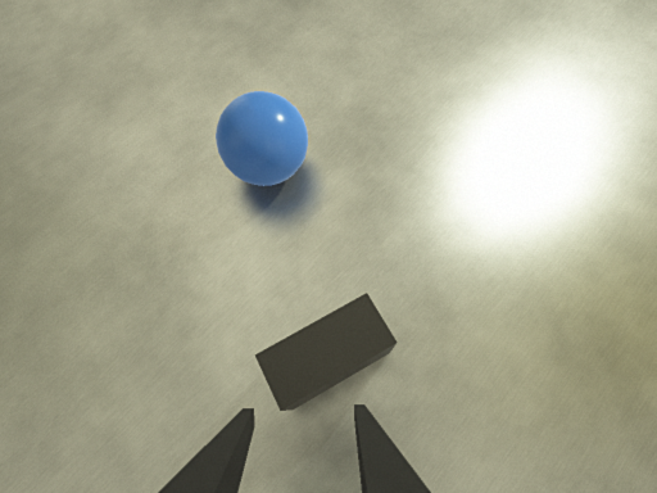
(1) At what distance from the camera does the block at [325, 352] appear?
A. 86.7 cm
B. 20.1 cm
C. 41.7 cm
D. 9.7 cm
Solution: B
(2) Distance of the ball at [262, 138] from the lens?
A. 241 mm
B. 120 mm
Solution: A
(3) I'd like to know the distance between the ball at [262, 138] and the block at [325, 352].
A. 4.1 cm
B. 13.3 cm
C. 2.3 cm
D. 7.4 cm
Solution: B
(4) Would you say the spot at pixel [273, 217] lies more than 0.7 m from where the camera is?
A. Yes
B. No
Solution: B
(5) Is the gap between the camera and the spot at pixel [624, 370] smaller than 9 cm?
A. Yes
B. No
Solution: B
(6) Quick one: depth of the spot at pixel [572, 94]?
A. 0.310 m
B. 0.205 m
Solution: A
